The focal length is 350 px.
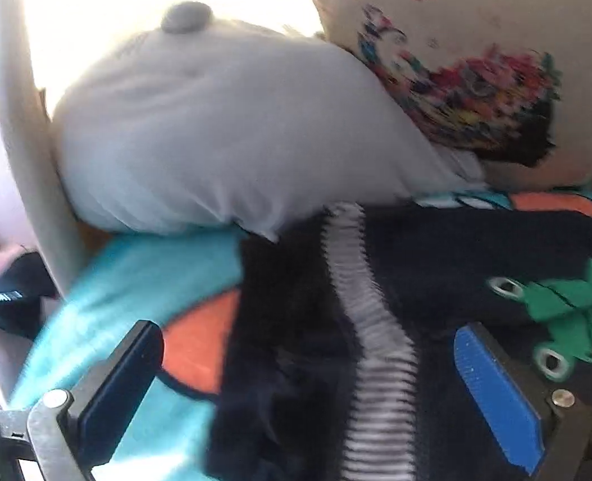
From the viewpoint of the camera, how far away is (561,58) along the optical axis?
0.198 m

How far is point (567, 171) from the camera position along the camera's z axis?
304 mm

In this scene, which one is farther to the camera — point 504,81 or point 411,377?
point 504,81

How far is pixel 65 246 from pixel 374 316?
343mm

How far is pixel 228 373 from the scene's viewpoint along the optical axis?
189 mm

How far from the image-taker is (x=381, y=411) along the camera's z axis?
0.174 m

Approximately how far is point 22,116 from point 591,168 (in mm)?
646

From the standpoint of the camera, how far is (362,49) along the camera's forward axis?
28.4 centimetres

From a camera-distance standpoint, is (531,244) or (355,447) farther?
(531,244)

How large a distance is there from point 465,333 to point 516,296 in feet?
0.522

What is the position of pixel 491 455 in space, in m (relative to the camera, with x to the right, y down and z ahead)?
(0.109, 0.125, 0.145)

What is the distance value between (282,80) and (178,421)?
27.1cm

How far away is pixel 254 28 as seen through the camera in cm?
28.3

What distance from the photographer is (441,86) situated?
10.58 inches

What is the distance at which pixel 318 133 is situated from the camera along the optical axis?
0.280m

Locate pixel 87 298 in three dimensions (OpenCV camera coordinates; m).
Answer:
(-0.191, 0.055, 0.272)

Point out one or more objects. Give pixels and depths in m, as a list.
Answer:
- cream floral cushion [481,41]: 0.218 m
- striped waistband [374,350]: 0.201 m
- plump grey pillow [223,137]: 0.276 m

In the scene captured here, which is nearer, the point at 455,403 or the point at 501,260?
the point at 455,403
